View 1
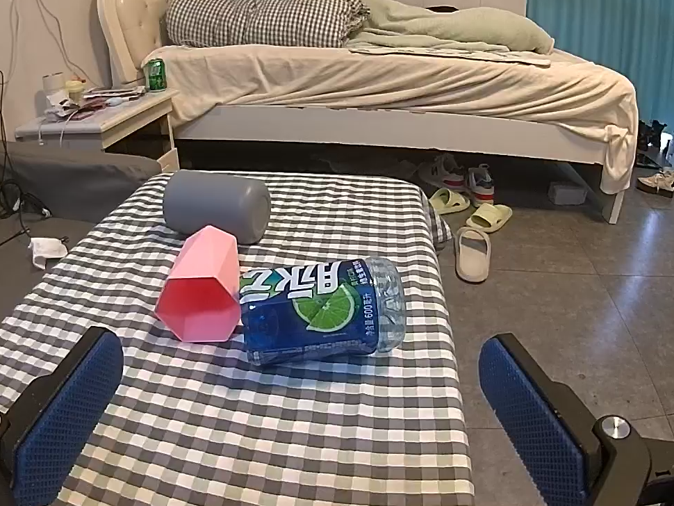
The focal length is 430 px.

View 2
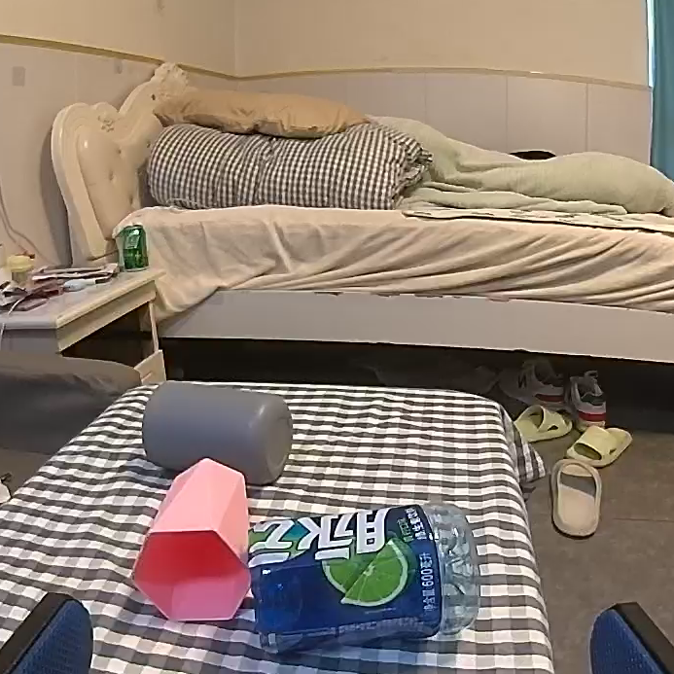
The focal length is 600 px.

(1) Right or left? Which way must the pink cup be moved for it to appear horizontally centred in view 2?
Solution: Right
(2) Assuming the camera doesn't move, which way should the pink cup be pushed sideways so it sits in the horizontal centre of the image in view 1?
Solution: Right
